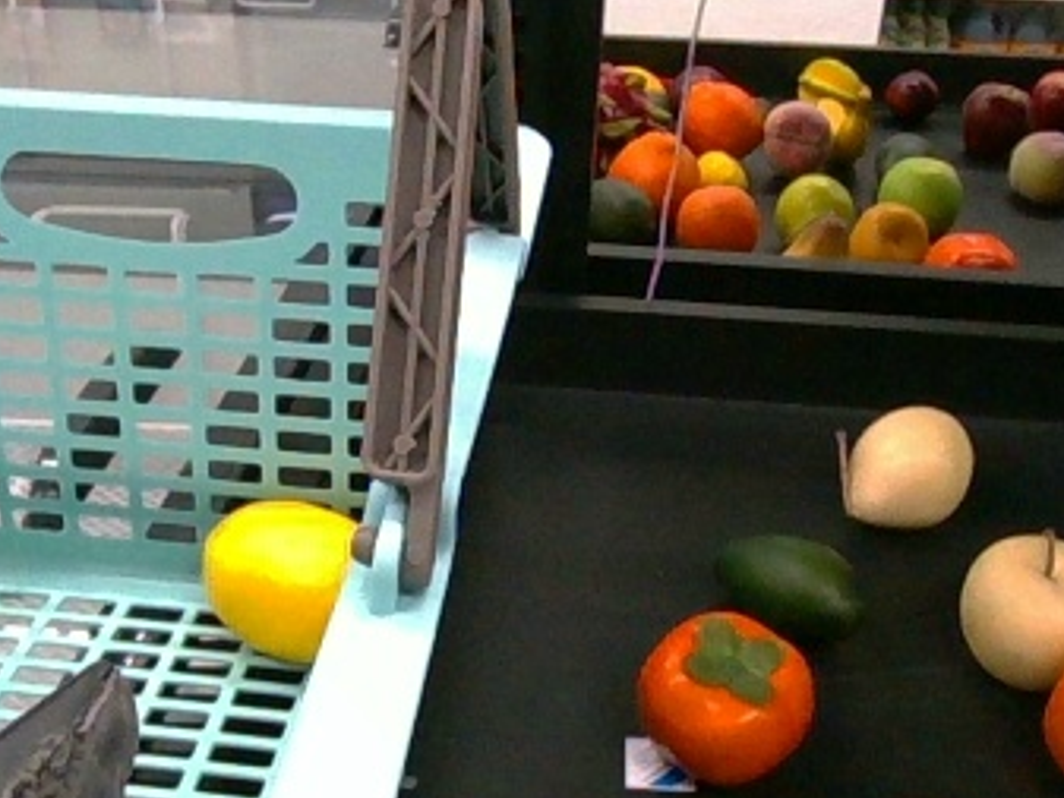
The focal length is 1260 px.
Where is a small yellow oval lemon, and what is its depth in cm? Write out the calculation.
Pixel: (276, 556)
Endpoints: (244, 642), (297, 503)
Size in the image = √((297 − 244)² + (642 − 503)²) = 149 px
True size ≈ 5.3 cm
Distance = focal length × true size ÷ size in the image = 1260 × 5.3 ÷ 149 = 44.8 cm
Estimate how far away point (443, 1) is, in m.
0.209
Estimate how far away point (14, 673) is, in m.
0.452
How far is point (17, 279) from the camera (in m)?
0.458
